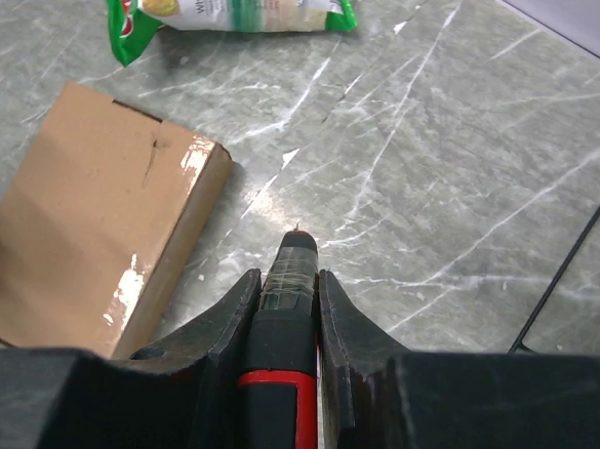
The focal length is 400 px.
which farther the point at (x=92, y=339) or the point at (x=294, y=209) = point at (x=294, y=209)
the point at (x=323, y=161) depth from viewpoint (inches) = 17.4
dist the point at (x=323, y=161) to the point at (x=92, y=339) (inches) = 11.4
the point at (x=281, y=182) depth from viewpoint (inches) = 17.5
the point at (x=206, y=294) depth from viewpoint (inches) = 17.0
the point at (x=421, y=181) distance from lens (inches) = 16.9
